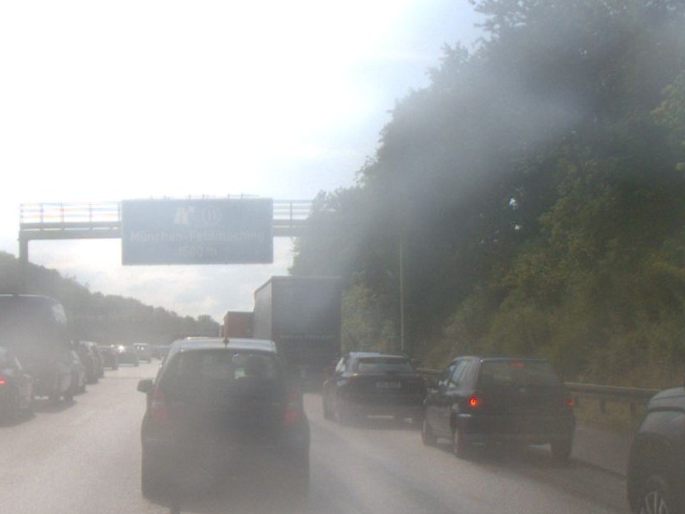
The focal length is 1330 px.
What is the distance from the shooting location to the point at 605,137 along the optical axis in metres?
46.5

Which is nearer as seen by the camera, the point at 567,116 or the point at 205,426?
the point at 205,426

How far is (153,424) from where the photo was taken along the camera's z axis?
13010 mm

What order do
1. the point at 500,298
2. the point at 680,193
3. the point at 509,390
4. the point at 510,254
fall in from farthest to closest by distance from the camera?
the point at 510,254, the point at 500,298, the point at 680,193, the point at 509,390

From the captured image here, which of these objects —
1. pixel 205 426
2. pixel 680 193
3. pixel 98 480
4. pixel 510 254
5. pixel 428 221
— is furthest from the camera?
pixel 428 221

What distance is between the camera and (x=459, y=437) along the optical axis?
18.9 meters

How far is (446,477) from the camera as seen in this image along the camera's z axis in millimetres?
15950

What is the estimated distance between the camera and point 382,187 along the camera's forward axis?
80348 mm

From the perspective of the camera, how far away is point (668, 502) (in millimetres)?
8093

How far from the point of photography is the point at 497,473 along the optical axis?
16.6 m

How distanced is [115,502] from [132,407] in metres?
0.91

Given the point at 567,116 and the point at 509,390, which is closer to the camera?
the point at 509,390

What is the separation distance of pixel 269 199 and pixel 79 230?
10.2 metres

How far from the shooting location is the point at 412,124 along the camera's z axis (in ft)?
237

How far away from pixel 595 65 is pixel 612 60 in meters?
0.94

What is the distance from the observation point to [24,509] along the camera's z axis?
1218 centimetres

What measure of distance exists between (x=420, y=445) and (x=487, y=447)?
2718 mm

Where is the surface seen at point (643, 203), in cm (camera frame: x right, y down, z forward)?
(947, -157, 4343)

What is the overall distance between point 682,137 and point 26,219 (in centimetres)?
3911

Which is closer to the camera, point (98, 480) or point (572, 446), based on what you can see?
point (98, 480)

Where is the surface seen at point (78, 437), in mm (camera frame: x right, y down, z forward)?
(-4405, 2871, 21881)

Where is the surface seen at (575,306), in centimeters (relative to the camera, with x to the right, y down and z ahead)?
(864, 176, 5062)

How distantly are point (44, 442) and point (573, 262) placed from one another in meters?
40.4
